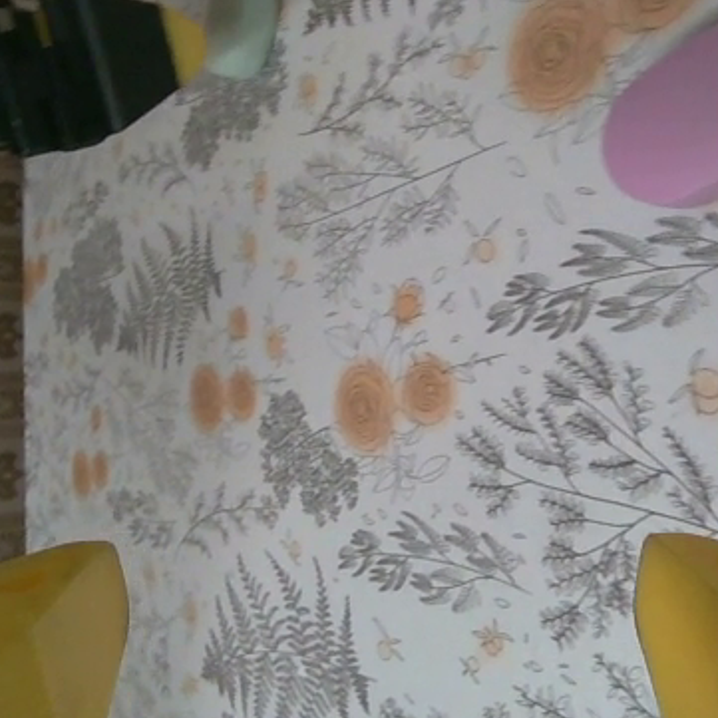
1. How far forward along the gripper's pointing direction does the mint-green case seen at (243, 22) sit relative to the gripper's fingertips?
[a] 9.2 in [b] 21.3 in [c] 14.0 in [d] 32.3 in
c
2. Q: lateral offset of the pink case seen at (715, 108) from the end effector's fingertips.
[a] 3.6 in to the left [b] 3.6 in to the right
b
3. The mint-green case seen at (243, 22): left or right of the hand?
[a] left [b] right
a
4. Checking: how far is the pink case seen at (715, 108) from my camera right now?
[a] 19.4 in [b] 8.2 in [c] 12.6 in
b
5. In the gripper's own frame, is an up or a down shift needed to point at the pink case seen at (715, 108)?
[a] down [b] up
b
